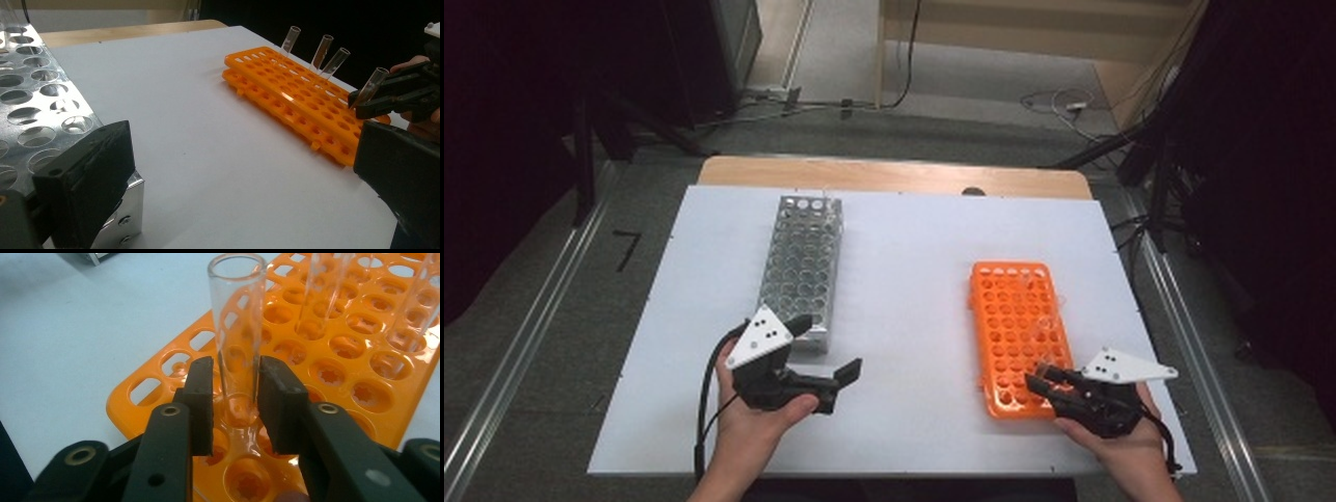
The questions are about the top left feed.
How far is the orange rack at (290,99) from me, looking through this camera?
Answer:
About 30.6 centimeters.
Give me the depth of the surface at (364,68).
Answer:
About 97.4 centimeters.
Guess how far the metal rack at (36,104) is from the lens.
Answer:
About 16.3 centimeters.
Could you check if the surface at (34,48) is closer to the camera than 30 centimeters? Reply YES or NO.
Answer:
YES.
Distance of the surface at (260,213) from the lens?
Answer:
About 22.3 centimeters.
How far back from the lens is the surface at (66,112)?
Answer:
About 16.4 centimeters.
